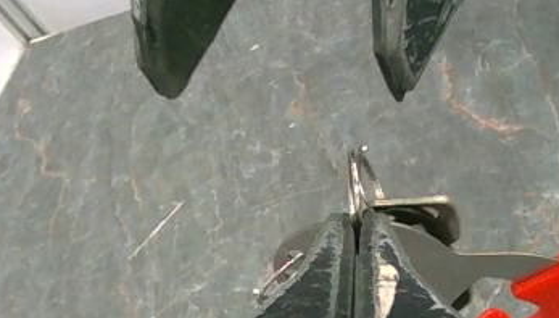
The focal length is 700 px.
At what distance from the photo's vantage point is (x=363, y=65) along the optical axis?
0.665 metres

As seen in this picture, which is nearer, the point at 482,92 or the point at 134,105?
the point at 482,92

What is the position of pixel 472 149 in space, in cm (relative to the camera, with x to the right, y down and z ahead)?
(15.5, -0.8, 54.3)

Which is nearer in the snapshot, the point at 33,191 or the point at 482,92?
the point at 482,92

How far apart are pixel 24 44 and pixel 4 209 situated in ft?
1.074

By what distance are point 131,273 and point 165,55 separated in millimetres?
485

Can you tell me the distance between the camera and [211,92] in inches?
29.39

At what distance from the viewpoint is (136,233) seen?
65.7cm

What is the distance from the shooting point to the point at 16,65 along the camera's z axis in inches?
38.52

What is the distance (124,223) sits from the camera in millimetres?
673

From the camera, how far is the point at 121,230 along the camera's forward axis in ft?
2.199

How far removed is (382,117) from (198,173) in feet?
0.602

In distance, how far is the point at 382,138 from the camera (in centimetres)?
59.6

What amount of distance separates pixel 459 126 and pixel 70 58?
55.7 centimetres

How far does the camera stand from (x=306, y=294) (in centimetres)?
10.1

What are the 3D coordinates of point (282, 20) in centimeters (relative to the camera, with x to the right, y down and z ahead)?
(0.6, -15.4, 77.5)

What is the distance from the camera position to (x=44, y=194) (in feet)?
2.490

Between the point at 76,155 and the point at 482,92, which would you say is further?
the point at 76,155

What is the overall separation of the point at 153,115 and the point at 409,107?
0.295 m

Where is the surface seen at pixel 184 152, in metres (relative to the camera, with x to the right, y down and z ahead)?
(-0.090, -0.007, 0.703)

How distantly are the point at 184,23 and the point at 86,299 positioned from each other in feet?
1.658
